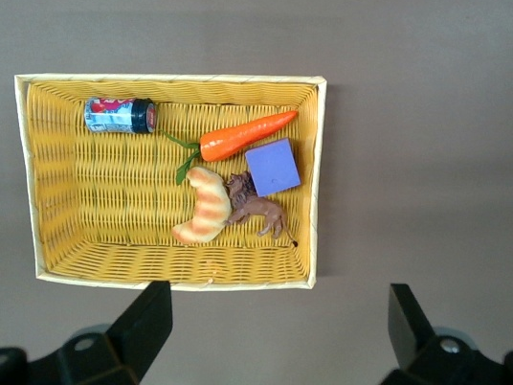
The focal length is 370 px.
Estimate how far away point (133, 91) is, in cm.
48.7
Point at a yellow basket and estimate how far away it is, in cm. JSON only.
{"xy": [107, 202], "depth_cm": 55.0}
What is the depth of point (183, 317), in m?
0.582
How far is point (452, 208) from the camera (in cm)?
56.7
